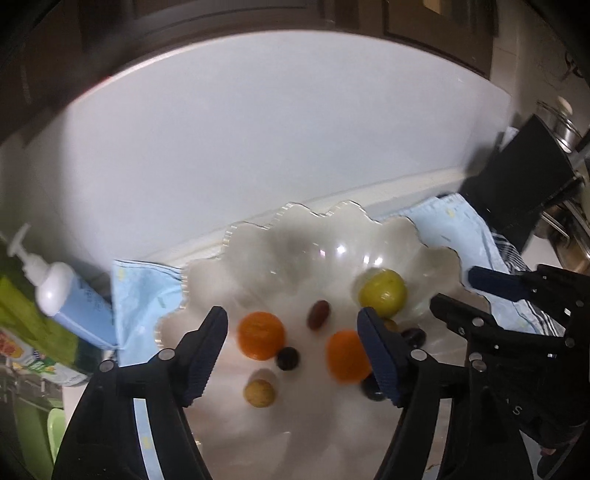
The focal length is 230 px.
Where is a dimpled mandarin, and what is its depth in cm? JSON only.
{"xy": [261, 332], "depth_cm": 18.1}
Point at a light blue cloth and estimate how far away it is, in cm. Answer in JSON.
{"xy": [146, 290], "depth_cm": 21.7}
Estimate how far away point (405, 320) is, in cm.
20.2
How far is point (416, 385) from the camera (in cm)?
5.5
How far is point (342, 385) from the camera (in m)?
0.176
